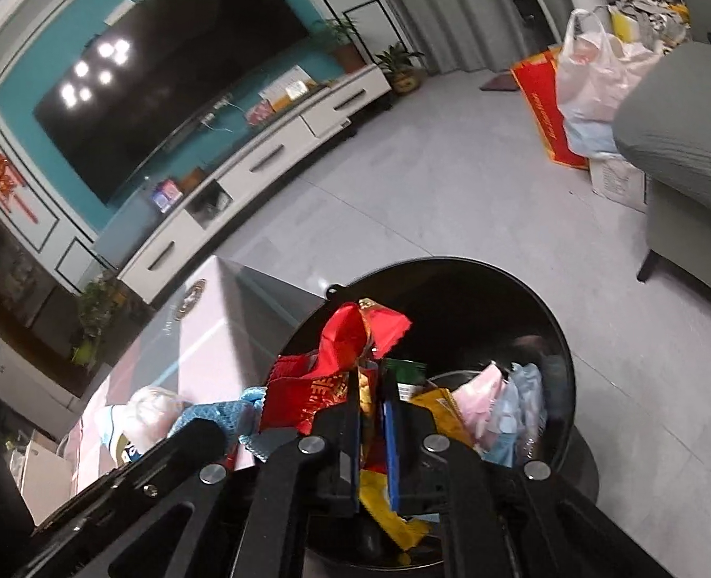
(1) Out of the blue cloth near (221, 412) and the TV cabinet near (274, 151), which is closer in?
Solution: The blue cloth is closer.
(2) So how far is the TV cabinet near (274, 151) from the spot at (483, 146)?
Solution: They're about 115 centimeters apart.
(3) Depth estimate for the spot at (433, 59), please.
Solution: Estimated at 196 centimeters.
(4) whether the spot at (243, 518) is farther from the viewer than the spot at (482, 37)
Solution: no
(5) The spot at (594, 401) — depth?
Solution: The depth is 43 centimeters.
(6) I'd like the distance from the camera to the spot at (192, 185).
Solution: Looks like 163 centimeters.
